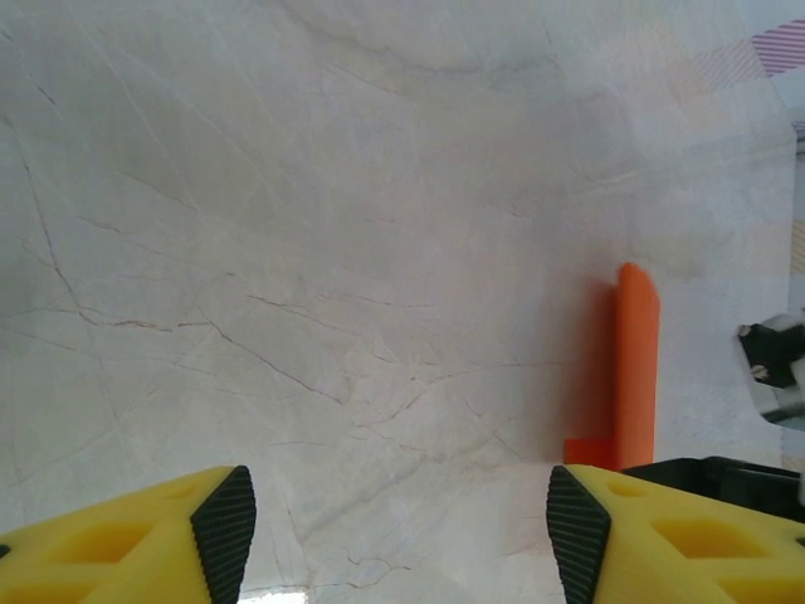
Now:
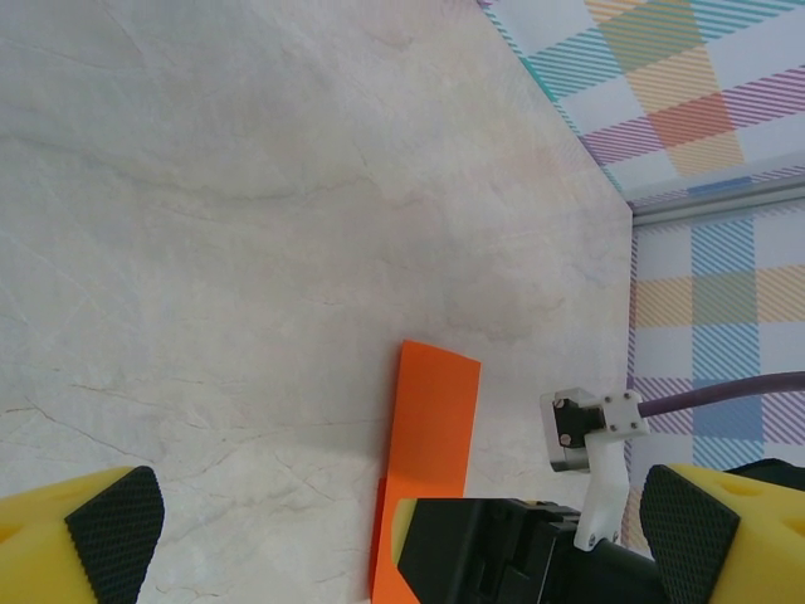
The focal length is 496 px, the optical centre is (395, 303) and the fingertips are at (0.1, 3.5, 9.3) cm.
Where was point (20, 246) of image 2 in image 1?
[184, 102]
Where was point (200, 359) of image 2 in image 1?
[387, 273]
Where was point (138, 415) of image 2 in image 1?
[323, 341]
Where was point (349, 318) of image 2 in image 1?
[535, 236]
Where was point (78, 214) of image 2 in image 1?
[248, 66]
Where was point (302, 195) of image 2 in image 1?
[487, 73]
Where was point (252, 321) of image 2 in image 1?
[439, 230]
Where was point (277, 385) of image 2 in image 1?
[466, 314]
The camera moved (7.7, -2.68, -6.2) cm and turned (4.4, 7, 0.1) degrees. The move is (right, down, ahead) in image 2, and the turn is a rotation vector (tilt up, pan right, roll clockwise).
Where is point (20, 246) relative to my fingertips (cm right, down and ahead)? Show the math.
In image 1: (184, 102)
Lens distortion: small
Without the rotation = (184, 102) rotated by (-4.4, -7, -0.1) degrees = (115, 135)
Disparity in y = 135 - 246 = -111 px
Pixels from centre = 135 - 303 = -168 px
Depth = (focal length * move down - pixels from centre * move ahead) / disparity = (496 * (-2.68) - (-168) * (-6.2)) / (-111) = (-1329.28 - 1041.6) / (-111) = -2370.88 / (-111) = 21.4 cm
Right of the camera: about -16.4 cm
Down from the camera: about -2.5 cm
Offset = (right, down, depth) - fingertips = (-16.4, -2.5, 21.4) - (0.1, 3.5, 9.3) = (-16.5, -6.0, 12.1) cm
Between the fingers? no
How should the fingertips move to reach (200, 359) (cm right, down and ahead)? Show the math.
In image 1: (387, 273)
Lens distortion: small
Without the rotation = (387, 273) rotated by (-4.4, -7, -0.1) degrees = (326, 311)
Disparity in x = 326 - 200 = 126 px
Pixels from centre = 326 - 395 = -69 px
Depth = (focal length * move right - pixels from centre * move ahead) / disparity = (496 * 7.7 - (-69) * (-6.2)) / 126 = (3819.2 - 427.8) / 126 = 3391.4 / 126 = 26.9 cm
Right of the camera = (x - centre x) * depth / focal length = (200 - 395) * 26.9 / 496 = -10.6 cm
Down from the camera = (y - centre y) * depth / focal length = (359 - 303) * 26.9 / 496 = 3.0 cm
Offset = (right, down, depth) - fingertips = (-10.6, 3.0, 26.9) - (0.1, 3.5, 9.3) = (-10.7, -0.5, 17.6) cm
Between the fingers? no
